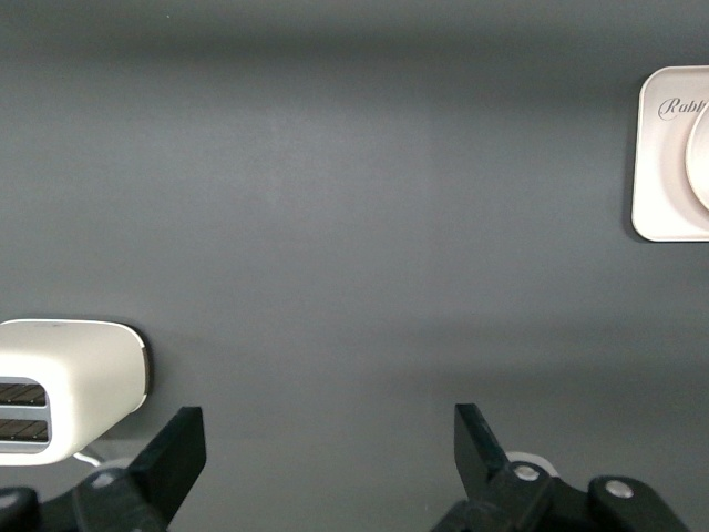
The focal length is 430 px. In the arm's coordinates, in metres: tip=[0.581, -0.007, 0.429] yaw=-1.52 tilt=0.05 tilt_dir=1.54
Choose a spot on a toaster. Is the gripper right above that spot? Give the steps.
Toaster: at (67, 371)
Going straight down, the gripper lands at: (367, 289)
Offset right in the image: about -0.324 m
Offset up in the image: about -0.068 m
Image right, in the arm's axes = (cos(yaw), sin(yaw)) = (cos(-1.52), sin(-1.52)) = (0.051, -0.999)
Image up, in the arm's axes = (-sin(yaw), cos(yaw)) = (0.999, 0.051)
Move = offset right * image right + offset up * image up = -0.324 * (0.051, -0.999) + (-0.068) * (0.999, 0.051) = (-0.084, 0.320) m
Target = tip + move = (0.581, -0.007) + (-0.084, 0.320) = (0.497, 0.313) m
Distance to move = sqrt((-0.084)^2 + 0.320^2) = 0.331 m
Lined up (within 0.02 m)? 0.331 >= 0.02, so no
